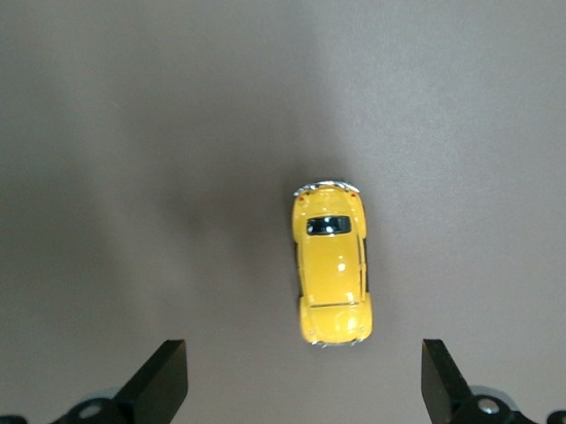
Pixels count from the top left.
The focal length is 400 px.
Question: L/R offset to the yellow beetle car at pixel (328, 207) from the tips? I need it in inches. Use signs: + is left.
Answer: -0.4

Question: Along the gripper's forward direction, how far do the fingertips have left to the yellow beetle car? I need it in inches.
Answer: 3.1

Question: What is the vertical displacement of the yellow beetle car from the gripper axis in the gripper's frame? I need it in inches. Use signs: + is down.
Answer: -1.9

